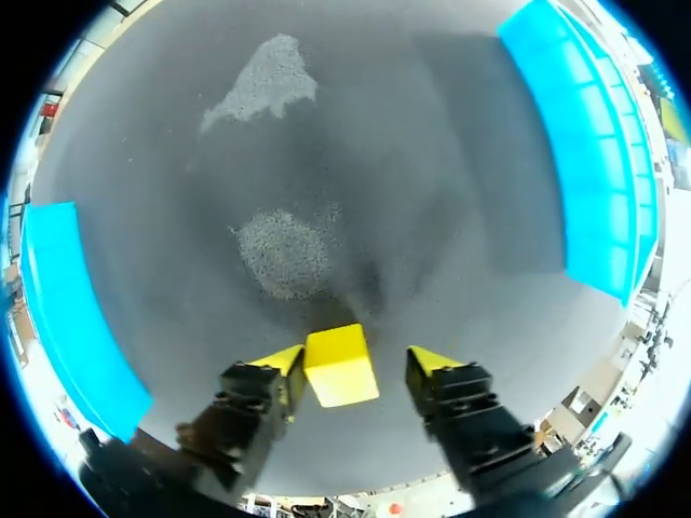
dist the spot at pixel (279, 239) to the spot at pixel (405, 397), in mm?

Approx. 136 millimeters.

I want to know how far the spot at pixel (489, 195) is from the spot at pixel (354, 325). Answer in mm.

Approx. 108 millimeters.

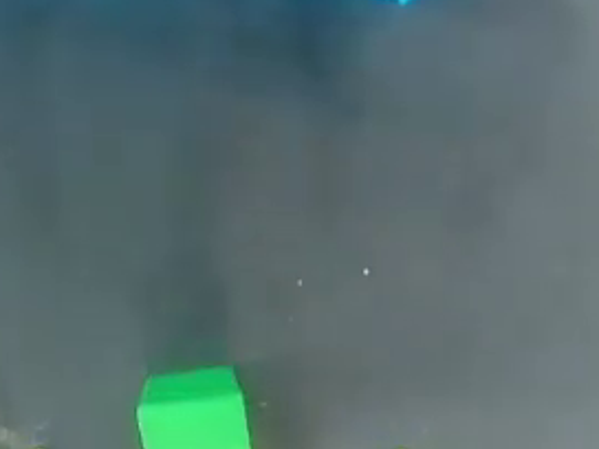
dist the spot at pixel (496, 214) to the spot at pixel (225, 280), in mm?

Approx. 101 millimeters.

I want to know how far the spot at pixel (481, 93) is from the spot at pixel (487, 150). Answer in mm.

Approx. 22 millimeters.

